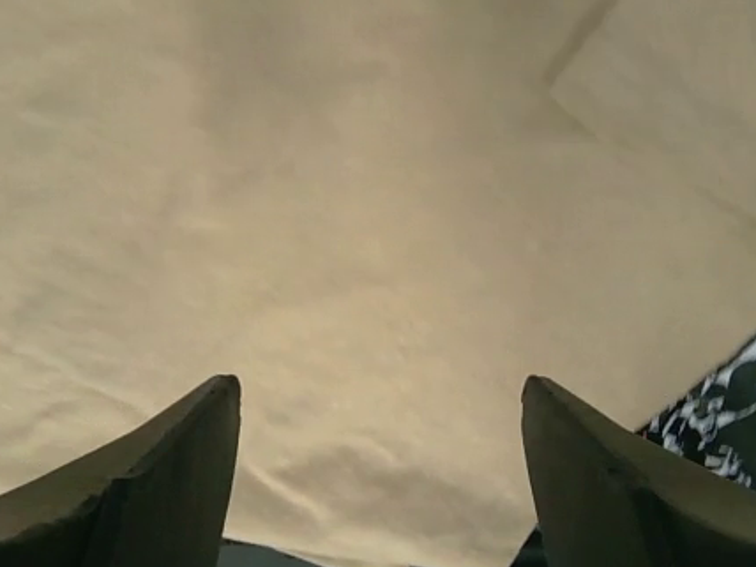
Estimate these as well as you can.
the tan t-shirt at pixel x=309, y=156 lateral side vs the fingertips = left
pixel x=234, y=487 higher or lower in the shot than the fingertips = lower
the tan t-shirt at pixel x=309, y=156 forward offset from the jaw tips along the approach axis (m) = 0.114
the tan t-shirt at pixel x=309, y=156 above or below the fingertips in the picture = above
